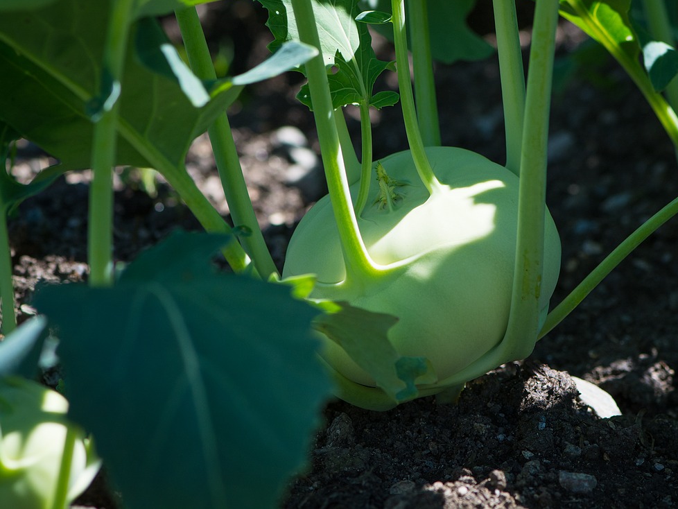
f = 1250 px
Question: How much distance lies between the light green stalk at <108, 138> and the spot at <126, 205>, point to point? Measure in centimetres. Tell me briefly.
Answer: Just about 26.3 centimeters.

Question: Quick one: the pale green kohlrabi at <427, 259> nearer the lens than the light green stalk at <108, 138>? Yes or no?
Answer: no

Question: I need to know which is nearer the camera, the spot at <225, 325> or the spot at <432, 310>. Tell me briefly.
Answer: The closer one is the spot at <225, 325>.

